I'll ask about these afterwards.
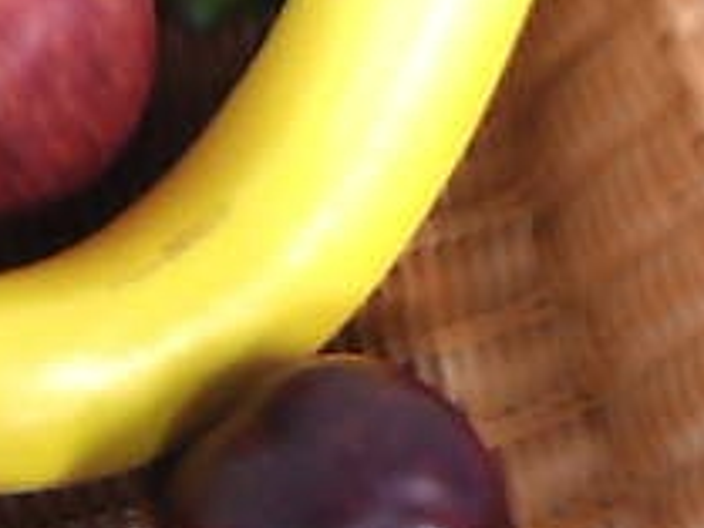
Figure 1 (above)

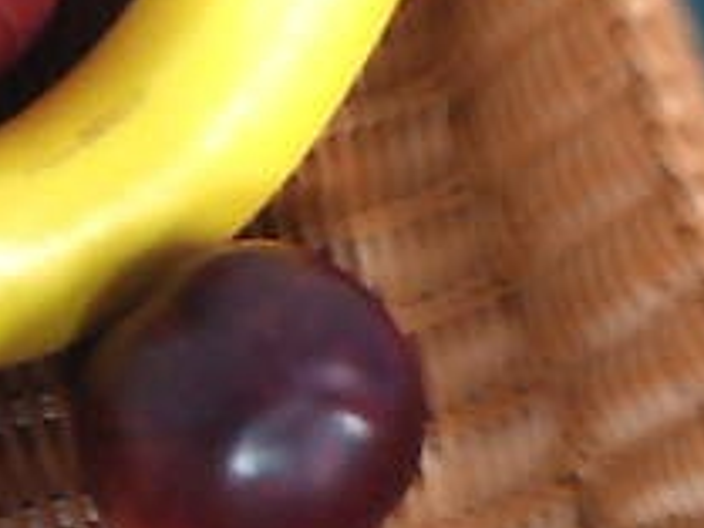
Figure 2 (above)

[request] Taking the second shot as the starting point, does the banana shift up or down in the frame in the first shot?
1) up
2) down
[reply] 2)
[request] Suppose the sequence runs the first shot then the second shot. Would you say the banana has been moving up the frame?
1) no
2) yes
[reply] 2)
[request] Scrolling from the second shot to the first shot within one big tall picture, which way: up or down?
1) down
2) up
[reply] 2)
